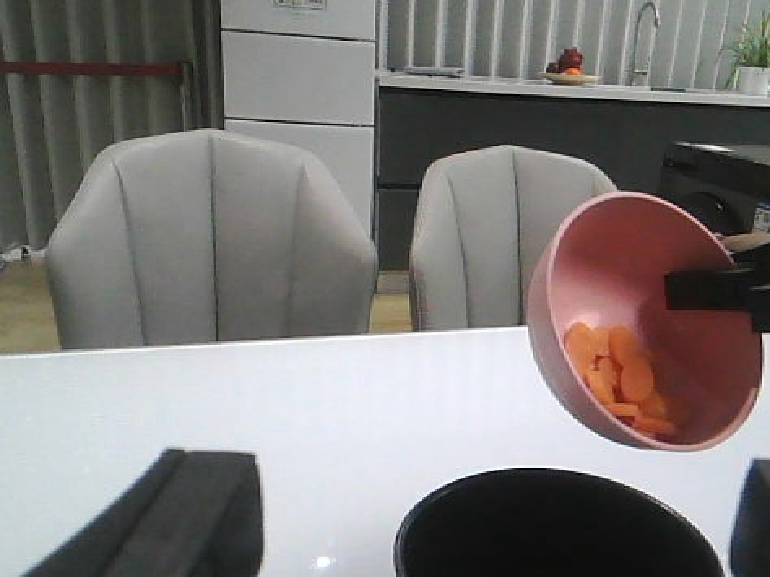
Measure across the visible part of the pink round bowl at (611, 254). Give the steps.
Real span ≈ 12.9 cm
Edges: (594, 199), (683, 449)
Span in pixels = √((683 - 594)² + (449 - 199)²) = 265 px
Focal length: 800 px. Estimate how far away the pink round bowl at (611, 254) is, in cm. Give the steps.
Depth = focal length · real span / span in pixels = 800 · 12.9 / 265 = 38.9 cm
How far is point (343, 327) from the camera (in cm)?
129.9
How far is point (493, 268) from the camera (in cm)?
144.2
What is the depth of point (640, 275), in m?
0.435
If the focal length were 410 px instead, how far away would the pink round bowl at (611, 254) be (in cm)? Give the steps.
Depth = focal length · real span / span in pixels = 410 · 12.9 / 265 = 20.0 cm
